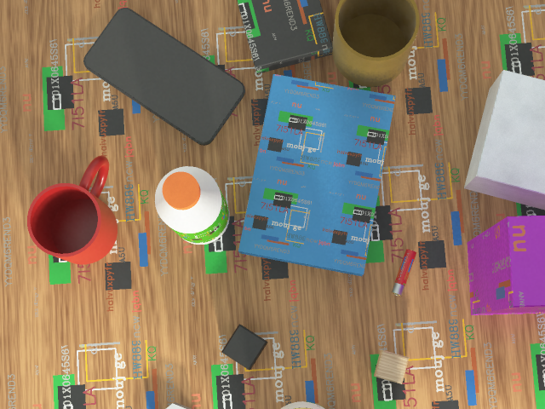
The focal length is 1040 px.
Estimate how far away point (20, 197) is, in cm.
101.1
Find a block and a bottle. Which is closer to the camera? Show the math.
Block: at (391, 366), depth: about 95.3 cm
Bottle: at (192, 204), depth: about 84.3 cm
Comparison: 84.3 < 95.3
Closer to the camera: bottle
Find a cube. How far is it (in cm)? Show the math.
Pixel: (244, 347)
Opposite edges: (231, 338), (258, 355)
Span in pixels = sqrt((258 - 231)^2 + (355 - 338)^2) = 32 px
Physical span: about 3.0 cm
Depth = focal length * physical span / span in pixels = 1040 * 3.0 / 32 = 97.5 cm
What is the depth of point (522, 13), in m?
1.021
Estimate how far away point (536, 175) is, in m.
0.925
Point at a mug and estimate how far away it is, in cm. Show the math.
Pixel: (74, 218)
Opposite edges: (27, 218), (108, 207)
Span in pixels = sqrt((108 - 27)^2 + (218 - 207)^2) = 82 px
Physical span: about 7.5 cm
Depth = focal length * physical span / span in pixels = 1040 * 7.5 / 82 = 95.1 cm
